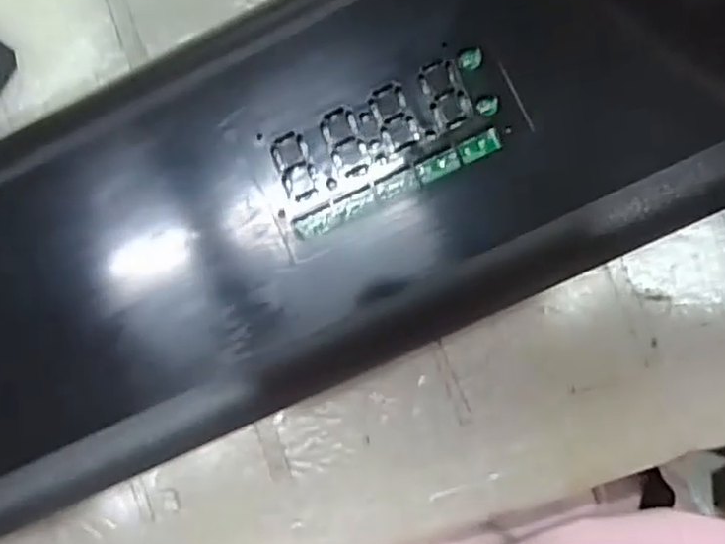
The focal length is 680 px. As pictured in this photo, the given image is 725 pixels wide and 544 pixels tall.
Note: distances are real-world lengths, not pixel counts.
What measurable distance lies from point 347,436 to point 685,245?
0.509 ft

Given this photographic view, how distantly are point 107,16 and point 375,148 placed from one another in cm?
15.0

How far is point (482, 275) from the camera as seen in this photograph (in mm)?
246

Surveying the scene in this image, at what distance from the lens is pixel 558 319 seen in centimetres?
28.6

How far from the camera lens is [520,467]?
11.25 inches

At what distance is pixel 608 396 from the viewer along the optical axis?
0.285m

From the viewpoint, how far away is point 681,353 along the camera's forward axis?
0.936 ft

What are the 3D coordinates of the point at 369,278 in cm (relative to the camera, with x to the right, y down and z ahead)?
(0.1, 0.2, 23.9)

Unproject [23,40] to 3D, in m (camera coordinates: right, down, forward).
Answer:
(-0.156, -0.106, 0.297)

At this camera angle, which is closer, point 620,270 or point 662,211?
point 662,211

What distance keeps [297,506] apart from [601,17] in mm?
238

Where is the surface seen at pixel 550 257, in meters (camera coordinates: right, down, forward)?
(0.064, -0.005, 0.244)

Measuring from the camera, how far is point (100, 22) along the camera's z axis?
0.972ft

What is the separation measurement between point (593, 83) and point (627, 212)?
8.1cm

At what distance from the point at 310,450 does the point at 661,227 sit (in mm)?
159

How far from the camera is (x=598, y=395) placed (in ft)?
0.936

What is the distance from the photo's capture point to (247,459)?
28.9 centimetres

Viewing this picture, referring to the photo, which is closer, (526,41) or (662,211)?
(662,211)

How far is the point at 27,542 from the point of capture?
293 mm

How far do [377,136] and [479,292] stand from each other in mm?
66
